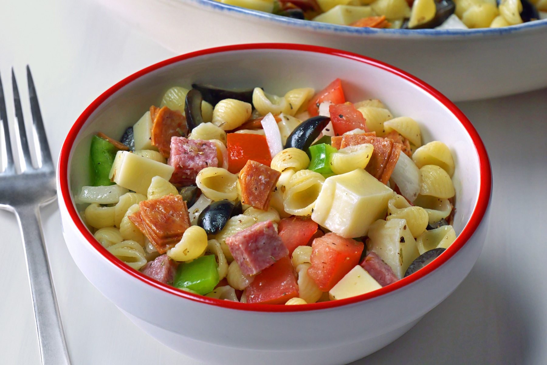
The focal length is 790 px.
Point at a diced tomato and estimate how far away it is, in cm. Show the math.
Pixel: (333, 259)
Edges: (314, 280), (350, 238)
Apparent size = √((350 - 314)² + (280 - 238)²) = 55 px
Physical size ≈ 1.8 cm
Depth = focal length × physical size / apparent size = 790 × 1.8 / 55 = 25.9 cm
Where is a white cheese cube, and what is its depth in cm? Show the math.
Pixel: (350, 203)
Edges: (312, 219), (388, 187)
Apparent size = √((388 - 312)² + (219 - 187)²) = 82 px
Physical size ≈ 2.7 cm
Depth = focal length × physical size / apparent size = 790 × 2.7 / 82 = 26.0 cm
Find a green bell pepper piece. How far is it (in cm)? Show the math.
Pixel: (101, 160)
Edges: (101, 138), (102, 185)
Apparent size = √((102 - 101)² + (185 - 138)²) = 47 px
Physical size ≈ 1.8 cm
Depth = focal length × physical size / apparent size = 790 × 1.8 / 47 = 30.3 cm
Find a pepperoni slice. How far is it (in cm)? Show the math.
Pixel: (166, 127)
Edges: (164, 156), (168, 108)
Apparent size = √((168 - 164)² + (156 - 108)²) = 48 px
Physical size ≈ 1.9 cm
Depth = focal length × physical size / apparent size = 790 × 1.9 / 48 = 31.3 cm
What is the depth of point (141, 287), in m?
0.234
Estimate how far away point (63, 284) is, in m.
0.303
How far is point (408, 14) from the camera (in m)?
0.397
